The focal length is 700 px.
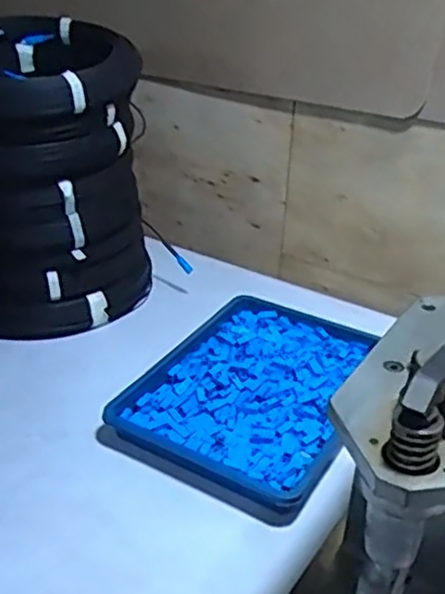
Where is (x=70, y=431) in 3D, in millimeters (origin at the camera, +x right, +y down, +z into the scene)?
(-171, 151, 771)

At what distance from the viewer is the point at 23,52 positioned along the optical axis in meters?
0.961

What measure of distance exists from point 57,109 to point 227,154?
459mm

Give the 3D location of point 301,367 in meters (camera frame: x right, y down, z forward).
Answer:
(0.095, 0.086, 0.847)

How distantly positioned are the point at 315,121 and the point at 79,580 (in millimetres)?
757

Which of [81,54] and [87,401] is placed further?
[81,54]

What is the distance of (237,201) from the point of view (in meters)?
1.223

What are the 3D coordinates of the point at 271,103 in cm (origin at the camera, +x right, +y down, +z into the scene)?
(7.9, -31.6, 115.8)

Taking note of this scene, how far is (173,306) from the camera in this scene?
1010 millimetres

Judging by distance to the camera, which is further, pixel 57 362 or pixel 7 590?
pixel 57 362

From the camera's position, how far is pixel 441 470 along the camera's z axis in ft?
1.401

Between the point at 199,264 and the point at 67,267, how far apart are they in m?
0.280

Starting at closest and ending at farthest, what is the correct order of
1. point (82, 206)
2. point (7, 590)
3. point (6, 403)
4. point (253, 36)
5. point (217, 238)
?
1. point (7, 590)
2. point (6, 403)
3. point (82, 206)
4. point (253, 36)
5. point (217, 238)

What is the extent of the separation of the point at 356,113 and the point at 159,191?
39.3 cm

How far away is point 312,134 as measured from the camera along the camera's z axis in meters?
1.091

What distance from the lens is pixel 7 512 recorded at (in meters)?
0.673

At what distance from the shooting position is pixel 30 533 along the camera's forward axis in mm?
649

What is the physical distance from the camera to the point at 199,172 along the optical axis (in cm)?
123.6

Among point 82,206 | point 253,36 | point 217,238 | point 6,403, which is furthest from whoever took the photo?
point 217,238

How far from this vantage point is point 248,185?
120.4 cm

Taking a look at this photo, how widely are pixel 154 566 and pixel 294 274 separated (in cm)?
66.6

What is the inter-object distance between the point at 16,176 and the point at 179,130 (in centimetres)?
44.6

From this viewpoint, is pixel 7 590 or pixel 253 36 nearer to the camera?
pixel 7 590
